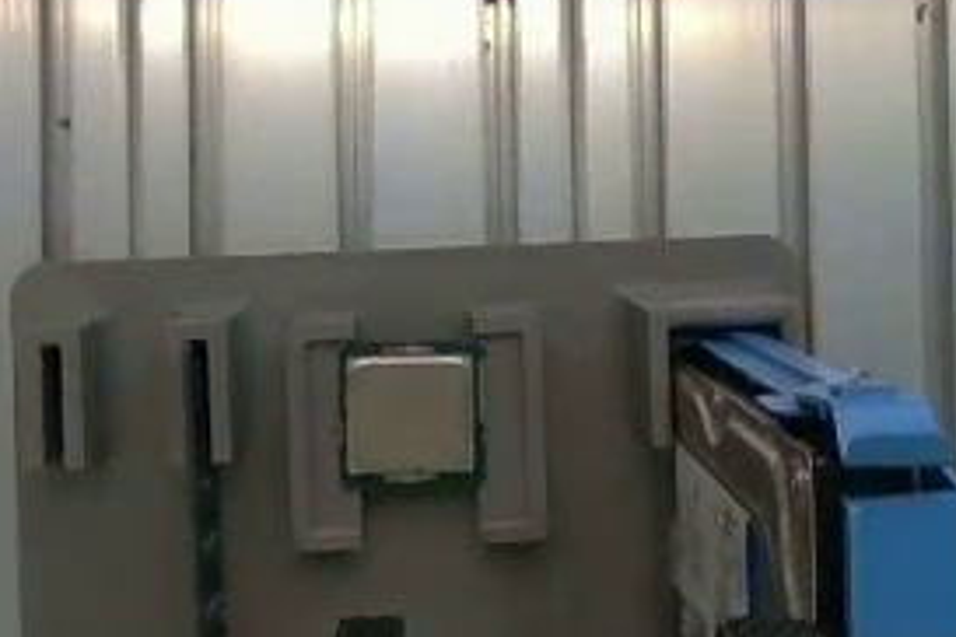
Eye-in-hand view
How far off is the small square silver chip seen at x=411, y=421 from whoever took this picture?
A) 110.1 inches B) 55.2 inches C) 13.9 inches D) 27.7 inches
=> C
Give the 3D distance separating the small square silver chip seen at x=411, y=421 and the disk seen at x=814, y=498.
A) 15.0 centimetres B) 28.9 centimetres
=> A
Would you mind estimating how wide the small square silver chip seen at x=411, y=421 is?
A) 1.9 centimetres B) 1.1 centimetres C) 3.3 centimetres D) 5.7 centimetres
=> C
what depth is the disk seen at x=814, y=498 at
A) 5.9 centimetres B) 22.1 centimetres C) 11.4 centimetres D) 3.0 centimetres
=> B
